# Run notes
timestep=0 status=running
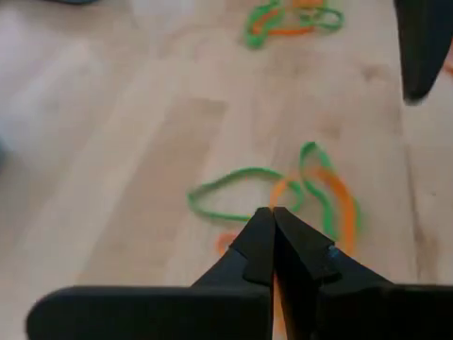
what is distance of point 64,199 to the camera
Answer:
About 0.209 metres.
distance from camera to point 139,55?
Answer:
About 0.308 metres.
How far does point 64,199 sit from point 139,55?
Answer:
About 0.167 metres.
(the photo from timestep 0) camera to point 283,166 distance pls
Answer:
About 0.214 metres.
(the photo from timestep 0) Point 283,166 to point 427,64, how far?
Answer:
About 0.122 metres.
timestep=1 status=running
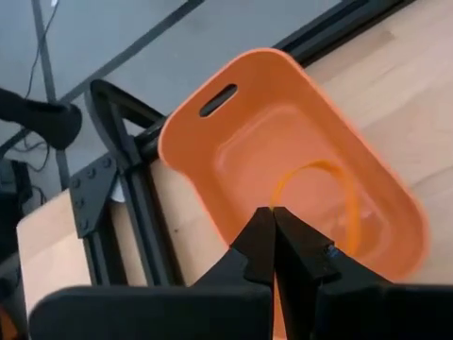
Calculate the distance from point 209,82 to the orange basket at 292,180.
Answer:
About 0.087 metres.
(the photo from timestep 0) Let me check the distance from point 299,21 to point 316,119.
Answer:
About 0.150 metres.
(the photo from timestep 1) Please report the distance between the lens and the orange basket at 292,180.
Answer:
About 0.217 metres.
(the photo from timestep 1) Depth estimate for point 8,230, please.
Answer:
About 1.606 metres.
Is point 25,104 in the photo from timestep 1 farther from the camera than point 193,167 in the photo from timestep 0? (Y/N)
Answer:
Y.
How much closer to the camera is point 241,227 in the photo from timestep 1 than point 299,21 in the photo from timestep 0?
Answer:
0.106 metres.
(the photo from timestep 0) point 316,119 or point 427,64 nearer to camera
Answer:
Point 427,64.
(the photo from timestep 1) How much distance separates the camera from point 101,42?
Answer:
About 1.755 metres.
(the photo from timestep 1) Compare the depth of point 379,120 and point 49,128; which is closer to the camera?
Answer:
Point 379,120.
